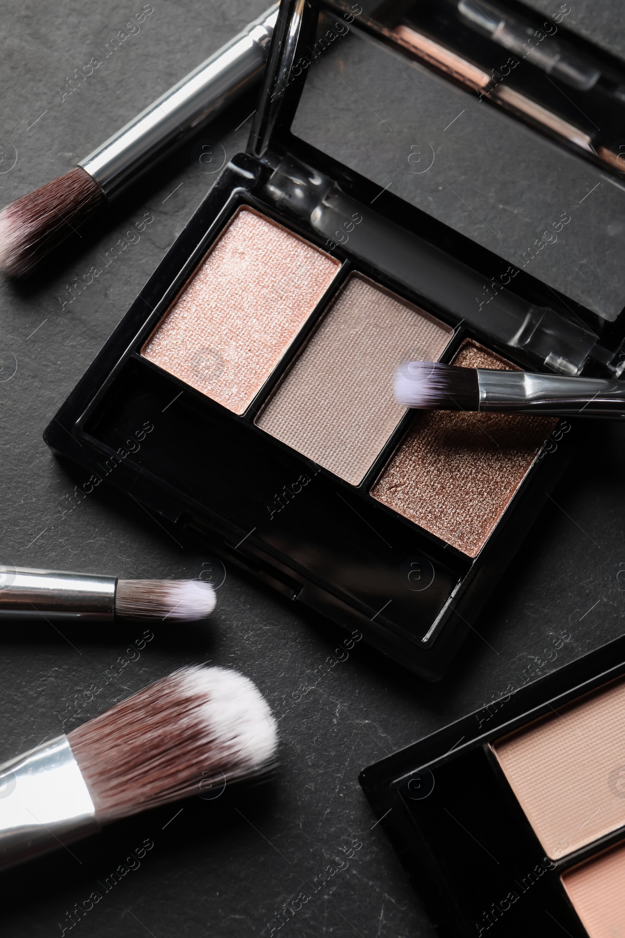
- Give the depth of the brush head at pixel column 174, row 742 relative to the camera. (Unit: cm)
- 18.6 cm
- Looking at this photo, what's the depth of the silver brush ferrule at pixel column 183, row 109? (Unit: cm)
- 21.0 cm
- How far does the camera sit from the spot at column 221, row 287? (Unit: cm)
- 20.2 cm
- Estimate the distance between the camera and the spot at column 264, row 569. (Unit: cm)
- 20.2 cm
